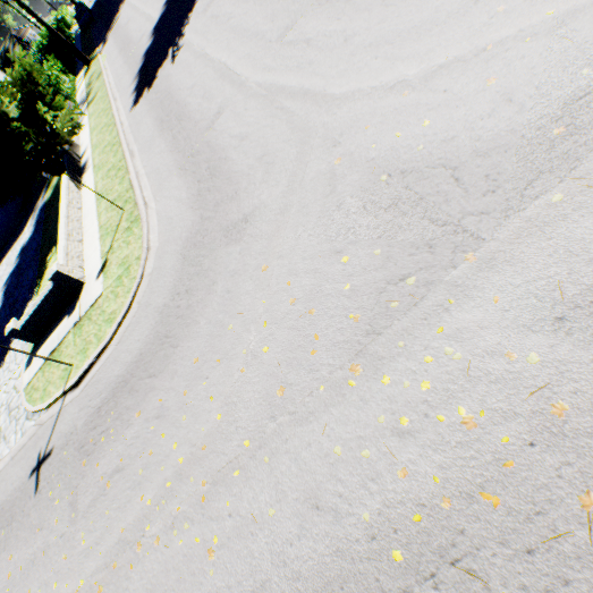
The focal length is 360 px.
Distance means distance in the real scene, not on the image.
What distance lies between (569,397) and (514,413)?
1.40 feet

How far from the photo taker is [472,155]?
467cm

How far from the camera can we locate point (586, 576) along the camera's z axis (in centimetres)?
264

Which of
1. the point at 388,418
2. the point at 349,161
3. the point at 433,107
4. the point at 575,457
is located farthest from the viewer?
the point at 349,161

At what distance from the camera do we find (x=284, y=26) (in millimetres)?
9559

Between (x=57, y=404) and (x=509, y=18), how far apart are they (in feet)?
37.8

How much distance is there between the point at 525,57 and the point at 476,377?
4.05 metres

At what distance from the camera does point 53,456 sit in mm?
7763

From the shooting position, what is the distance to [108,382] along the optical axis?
7657mm

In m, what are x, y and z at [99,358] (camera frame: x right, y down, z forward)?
(-4.76, 1.51, 8.36)

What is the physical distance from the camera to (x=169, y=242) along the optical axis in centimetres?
856

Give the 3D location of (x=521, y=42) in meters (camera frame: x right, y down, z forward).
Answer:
(2.81, -3.19, 4.95)

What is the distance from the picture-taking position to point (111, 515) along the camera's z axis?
581cm

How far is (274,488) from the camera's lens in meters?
4.30

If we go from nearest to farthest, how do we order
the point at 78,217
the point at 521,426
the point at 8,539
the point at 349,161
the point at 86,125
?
1. the point at 521,426
2. the point at 349,161
3. the point at 8,539
4. the point at 78,217
5. the point at 86,125

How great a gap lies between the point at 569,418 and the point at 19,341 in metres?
15.7

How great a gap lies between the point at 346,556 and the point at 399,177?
183 inches

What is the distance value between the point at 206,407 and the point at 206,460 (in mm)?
790

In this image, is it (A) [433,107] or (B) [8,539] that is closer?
(A) [433,107]

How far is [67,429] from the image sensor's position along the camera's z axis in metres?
7.90

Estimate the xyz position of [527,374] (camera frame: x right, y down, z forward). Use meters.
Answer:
(2.06, 0.71, 3.36)

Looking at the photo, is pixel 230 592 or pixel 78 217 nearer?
pixel 230 592

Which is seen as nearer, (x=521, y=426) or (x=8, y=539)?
(x=521, y=426)
